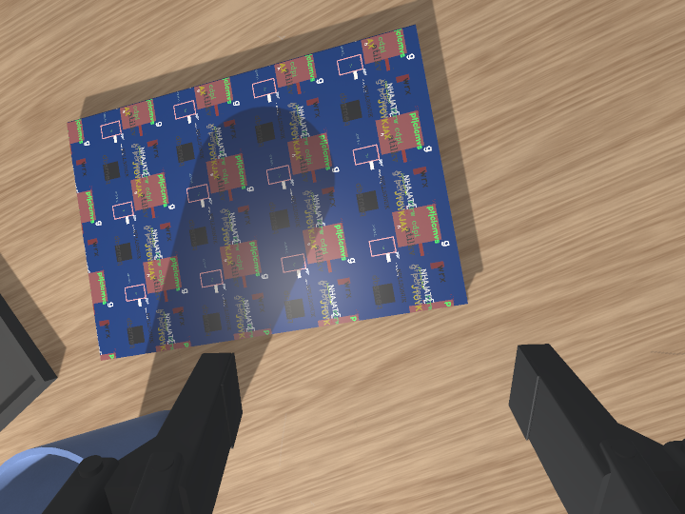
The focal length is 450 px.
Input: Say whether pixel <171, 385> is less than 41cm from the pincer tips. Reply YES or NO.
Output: YES
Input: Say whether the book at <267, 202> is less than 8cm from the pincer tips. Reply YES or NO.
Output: NO
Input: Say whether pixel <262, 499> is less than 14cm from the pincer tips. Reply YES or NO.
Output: NO
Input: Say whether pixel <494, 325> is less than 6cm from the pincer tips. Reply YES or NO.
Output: NO
